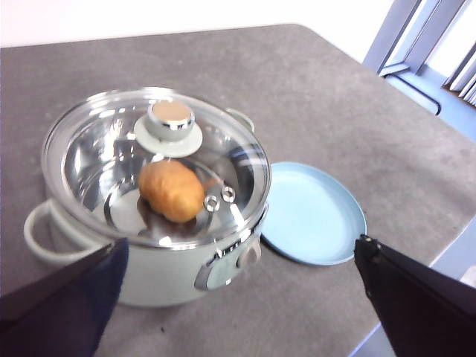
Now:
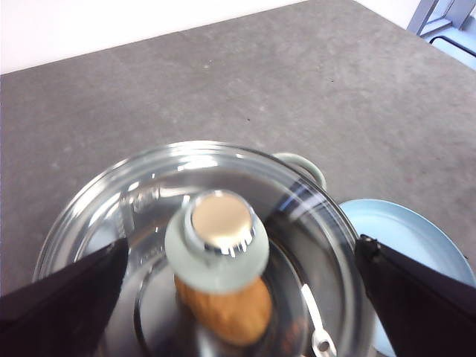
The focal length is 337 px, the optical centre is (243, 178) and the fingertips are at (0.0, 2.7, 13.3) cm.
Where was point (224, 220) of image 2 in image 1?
[174, 115]
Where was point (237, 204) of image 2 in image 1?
[184, 108]
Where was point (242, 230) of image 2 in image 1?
[184, 120]
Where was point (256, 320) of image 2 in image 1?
[192, 201]
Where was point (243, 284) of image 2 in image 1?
[182, 154]
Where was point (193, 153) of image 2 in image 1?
[160, 97]
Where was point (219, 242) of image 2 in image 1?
[168, 122]
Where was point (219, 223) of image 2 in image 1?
[170, 116]
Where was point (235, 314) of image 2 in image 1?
[178, 193]
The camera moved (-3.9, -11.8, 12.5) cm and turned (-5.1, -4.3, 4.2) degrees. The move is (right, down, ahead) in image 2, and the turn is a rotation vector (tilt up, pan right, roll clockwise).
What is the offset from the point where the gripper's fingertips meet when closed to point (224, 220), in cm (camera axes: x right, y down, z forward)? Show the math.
In image 1: (174, 115)
Lens distortion: small
Corrected for the turn = (174, 115) rotated by (5.1, 4.3, -4.2) degrees = (193, 89)
Disparity in y = 89 - 220 = -131 px
Pixels from centre = 89 - 178 = -89 px
Depth = (focal length · move down - pixels from centre · move ahead) / disparity = (337 · (-11.8) - (-89) · 12.5) / (-131) = (-3976.6 - (-1112.5)) / (-131) = -2864.1 / (-131) = 21.9 cm
Right of the camera = (x - centre x) · depth / focal length = (224 - 243) · 21.9 / 337 = -1.2 cm
Down from the camera = (y - centre y) · depth / focal length = (220 - 178) · 21.9 / 337 = 2.7 cm
From the fingertips = (right, down, depth) - fingertips = (-1.2, 2.7, 21.9) - (0.0, 2.7, 13.3) = (-1.2, 0.0, 8.6) cm
Between the fingers? no
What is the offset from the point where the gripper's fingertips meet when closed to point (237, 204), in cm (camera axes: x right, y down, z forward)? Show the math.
In image 1: (184, 108)
Lens distortion: small
Corrected for the turn = (184, 108) rotated by (5.1, 4.3, -4.2) degrees = (203, 81)
Disparity in y = 81 - 204 = -123 px
Pixels from centre = 81 - 178 = -97 px
Depth = (focal length · move down - pixels from centre · move ahead) / disparity = (337 · (-11.8) - (-97) · 12.5) / (-123) = (-3976.6 - (-1212.5)) / (-123) = -2764.1 / (-123) = 22.5 cm
Right of the camera = (x - centre x) · depth / focal length = (237 - 243) · 22.5 / 337 = -0.4 cm
Down from the camera = (y - centre y) · depth / focal length = (204 - 178) · 22.5 / 337 = 1.7 cm
From the fingertips = (right, down, depth) - fingertips = (-0.4, 1.7, 22.5) - (0.0, 2.7, 13.3) = (-0.4, -1.0, 9.2) cm
Between the fingers? no
